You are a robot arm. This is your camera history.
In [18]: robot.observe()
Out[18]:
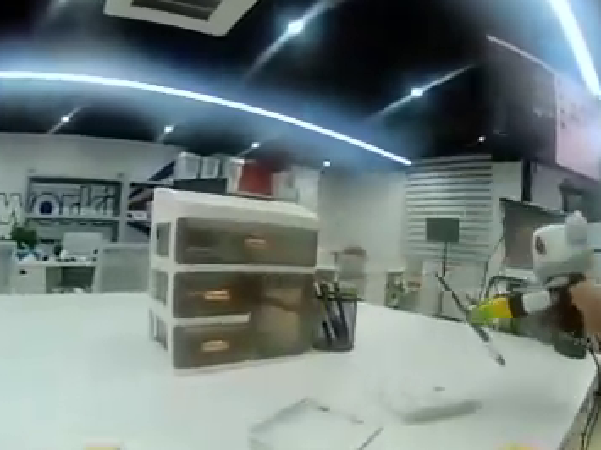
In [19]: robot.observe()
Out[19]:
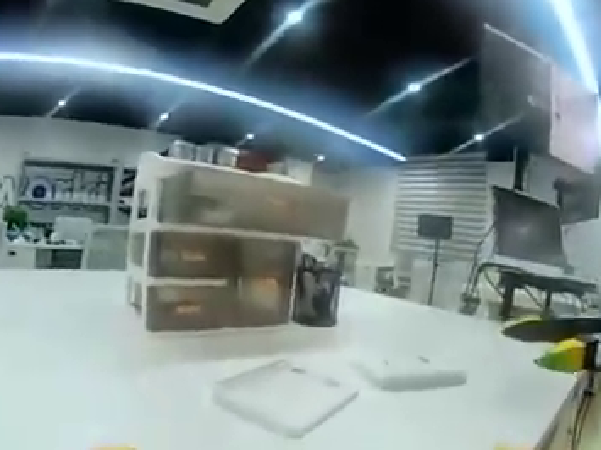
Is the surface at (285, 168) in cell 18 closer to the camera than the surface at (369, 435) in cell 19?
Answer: no
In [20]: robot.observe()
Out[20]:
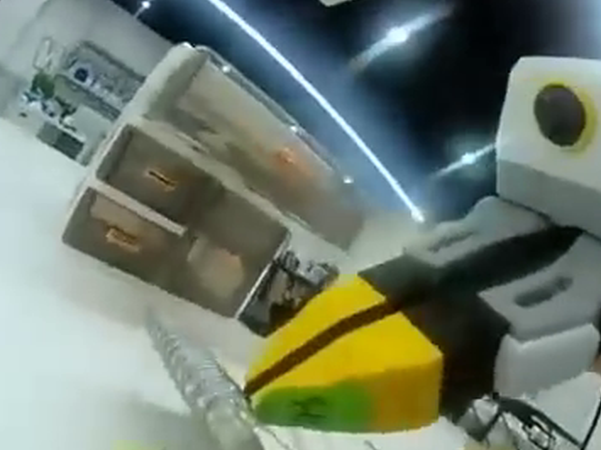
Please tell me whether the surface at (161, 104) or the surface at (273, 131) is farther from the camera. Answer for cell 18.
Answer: the surface at (273, 131)
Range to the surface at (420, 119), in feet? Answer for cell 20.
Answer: 11.2 feet
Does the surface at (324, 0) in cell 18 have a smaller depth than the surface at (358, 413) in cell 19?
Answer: no
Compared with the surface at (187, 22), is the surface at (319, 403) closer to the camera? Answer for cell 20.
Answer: yes
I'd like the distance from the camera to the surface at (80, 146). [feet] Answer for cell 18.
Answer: 15.1 feet
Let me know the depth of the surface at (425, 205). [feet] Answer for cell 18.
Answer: 16.9 feet
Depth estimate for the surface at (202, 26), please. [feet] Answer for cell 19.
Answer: 9.2 feet
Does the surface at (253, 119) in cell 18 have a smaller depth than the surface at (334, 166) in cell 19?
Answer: yes
